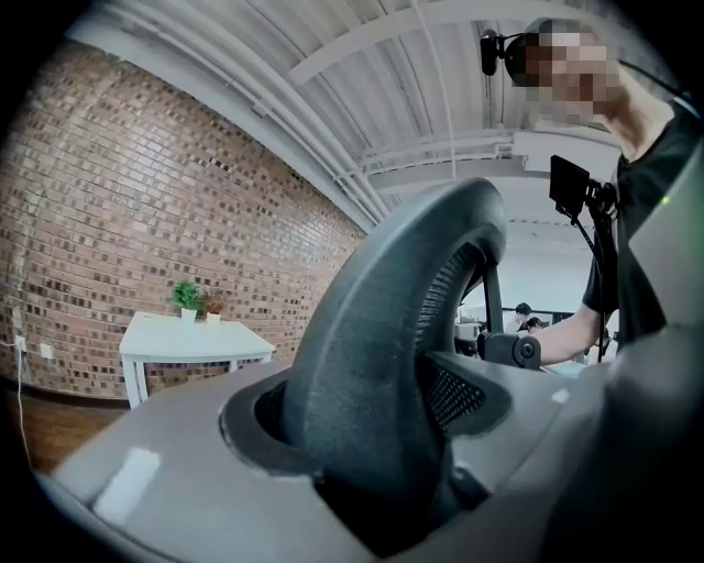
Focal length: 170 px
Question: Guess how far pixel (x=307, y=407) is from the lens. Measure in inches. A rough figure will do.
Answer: 2 inches.

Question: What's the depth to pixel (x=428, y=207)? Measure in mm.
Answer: 63 millimetres.

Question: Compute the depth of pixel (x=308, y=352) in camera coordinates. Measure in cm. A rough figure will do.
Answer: 6 centimetres.

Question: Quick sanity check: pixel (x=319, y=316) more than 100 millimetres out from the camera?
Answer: Nope.

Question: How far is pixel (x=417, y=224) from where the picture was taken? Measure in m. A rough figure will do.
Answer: 0.06 metres.

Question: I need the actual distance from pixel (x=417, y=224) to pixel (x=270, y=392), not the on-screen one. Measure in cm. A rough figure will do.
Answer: 9 centimetres.

